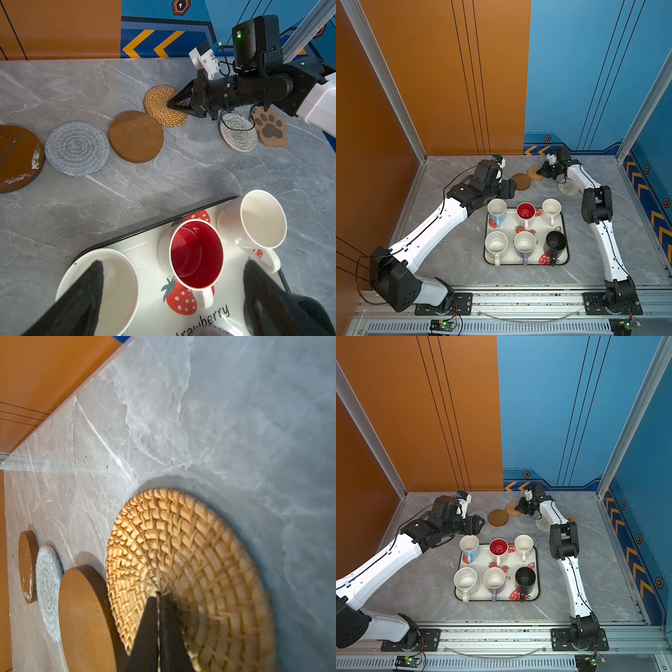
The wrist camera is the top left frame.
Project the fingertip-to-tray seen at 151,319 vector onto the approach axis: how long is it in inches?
3.8 in
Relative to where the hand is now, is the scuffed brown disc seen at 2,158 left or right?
left
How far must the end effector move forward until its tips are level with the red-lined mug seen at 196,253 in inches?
6.6 in
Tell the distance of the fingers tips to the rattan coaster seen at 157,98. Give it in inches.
15.8 in
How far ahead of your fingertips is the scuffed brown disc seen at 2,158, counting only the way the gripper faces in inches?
8.5 in
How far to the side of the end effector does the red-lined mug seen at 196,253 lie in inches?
1.6 in right
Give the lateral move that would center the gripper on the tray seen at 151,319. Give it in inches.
1.3 in left
